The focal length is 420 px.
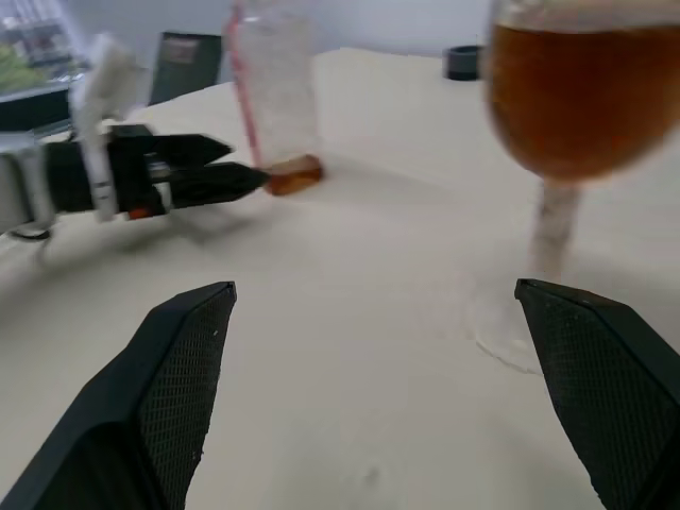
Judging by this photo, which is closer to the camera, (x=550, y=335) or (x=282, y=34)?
(x=550, y=335)

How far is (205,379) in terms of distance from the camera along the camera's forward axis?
0.08 metres

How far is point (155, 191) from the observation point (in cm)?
30.7

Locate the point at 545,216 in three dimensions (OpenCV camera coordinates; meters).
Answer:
(0.096, -0.019, 0.190)

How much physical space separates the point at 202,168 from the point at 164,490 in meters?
0.29

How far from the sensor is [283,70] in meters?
0.33

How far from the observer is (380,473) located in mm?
157

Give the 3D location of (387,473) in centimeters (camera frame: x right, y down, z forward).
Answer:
(2.0, 8.1, 15.7)

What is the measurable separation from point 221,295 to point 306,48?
296 mm

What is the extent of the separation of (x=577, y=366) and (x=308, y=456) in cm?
11.8

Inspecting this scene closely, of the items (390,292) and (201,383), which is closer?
(201,383)

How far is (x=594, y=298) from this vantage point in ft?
0.27

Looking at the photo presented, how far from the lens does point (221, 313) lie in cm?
9.2

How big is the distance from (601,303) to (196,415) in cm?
7.8

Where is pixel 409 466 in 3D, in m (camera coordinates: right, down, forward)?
(0.029, 0.079, 0.158)

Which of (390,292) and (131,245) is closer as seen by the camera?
(390,292)

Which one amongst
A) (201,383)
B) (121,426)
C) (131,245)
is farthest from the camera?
(131,245)

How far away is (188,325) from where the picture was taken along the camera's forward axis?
74mm

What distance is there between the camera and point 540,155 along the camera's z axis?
0.15 m

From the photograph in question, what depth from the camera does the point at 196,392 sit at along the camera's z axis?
76 mm

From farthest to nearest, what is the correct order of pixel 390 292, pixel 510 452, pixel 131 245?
pixel 131 245, pixel 390 292, pixel 510 452

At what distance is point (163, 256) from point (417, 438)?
0.22 metres
